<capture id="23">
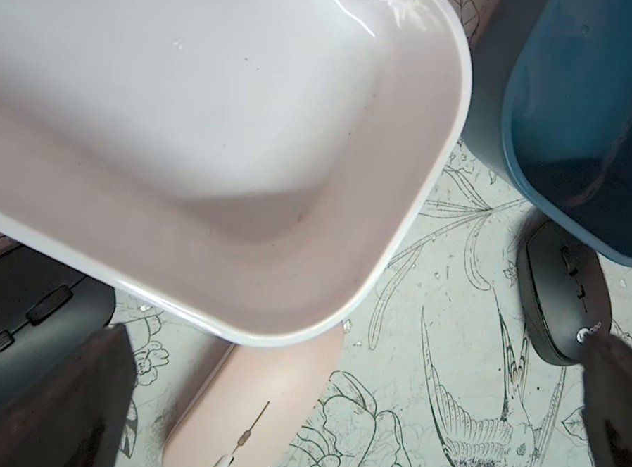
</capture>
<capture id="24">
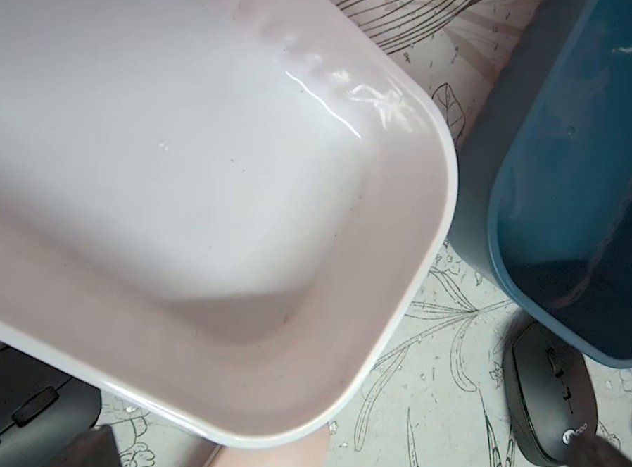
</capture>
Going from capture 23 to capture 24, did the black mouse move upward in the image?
no
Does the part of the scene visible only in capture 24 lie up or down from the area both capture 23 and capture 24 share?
up
